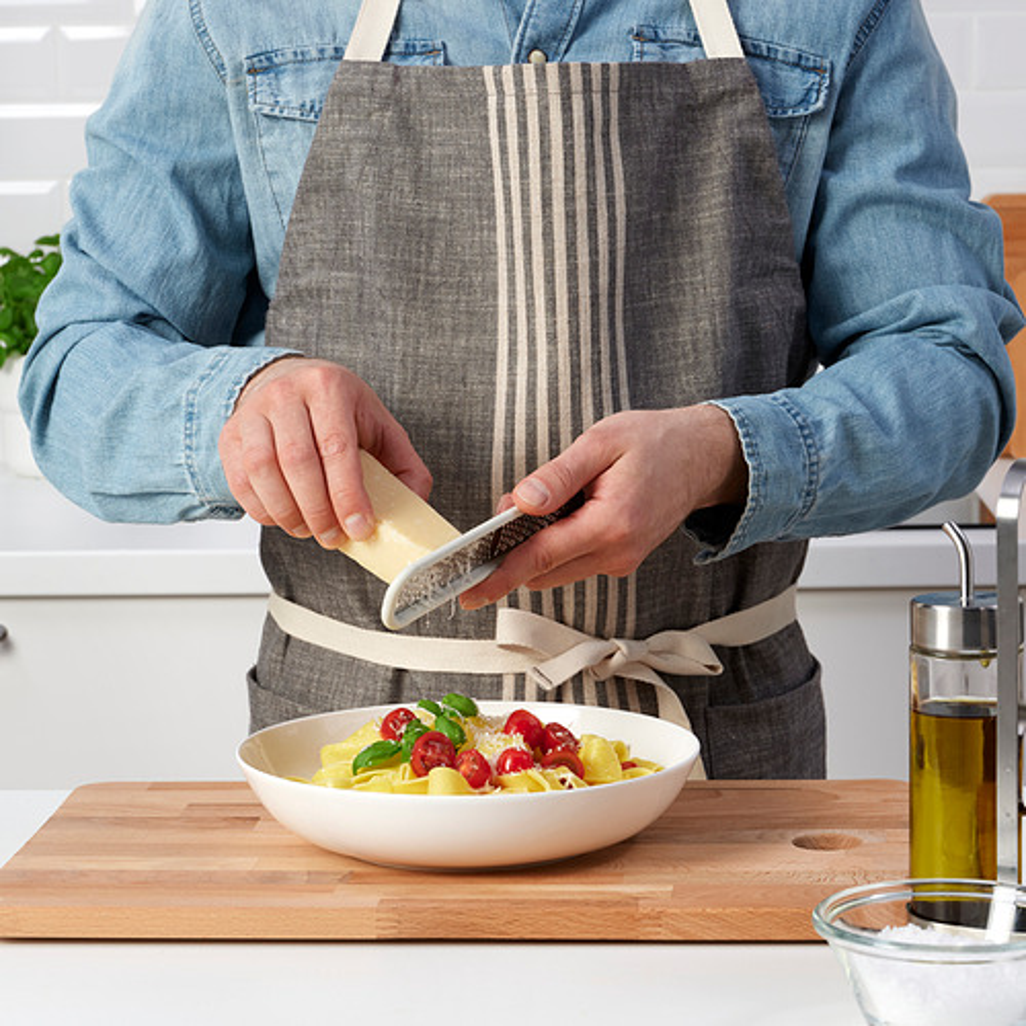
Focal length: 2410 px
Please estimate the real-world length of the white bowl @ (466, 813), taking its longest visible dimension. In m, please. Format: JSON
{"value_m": 0.22}
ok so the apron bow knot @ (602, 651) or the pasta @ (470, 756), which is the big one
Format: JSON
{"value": "pasta"}
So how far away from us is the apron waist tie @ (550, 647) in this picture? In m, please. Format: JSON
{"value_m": 1.55}
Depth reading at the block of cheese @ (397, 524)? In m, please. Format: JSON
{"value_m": 1.33}
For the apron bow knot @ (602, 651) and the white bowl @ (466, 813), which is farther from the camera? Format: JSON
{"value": "apron bow knot"}
